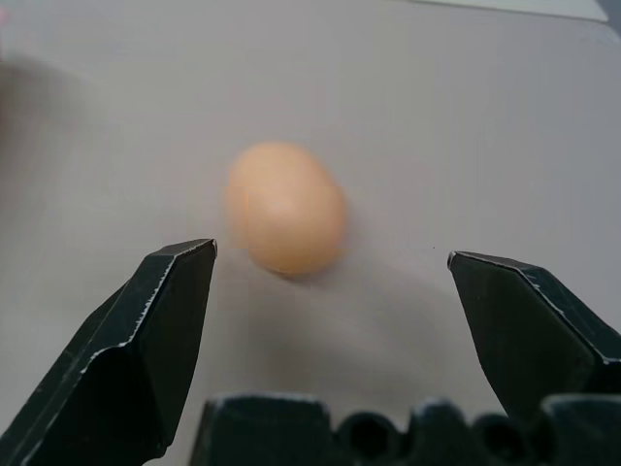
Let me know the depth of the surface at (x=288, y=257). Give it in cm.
12.2
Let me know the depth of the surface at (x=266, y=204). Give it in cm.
12.4
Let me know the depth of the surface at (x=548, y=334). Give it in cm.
6.4
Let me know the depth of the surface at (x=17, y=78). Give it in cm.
16.0
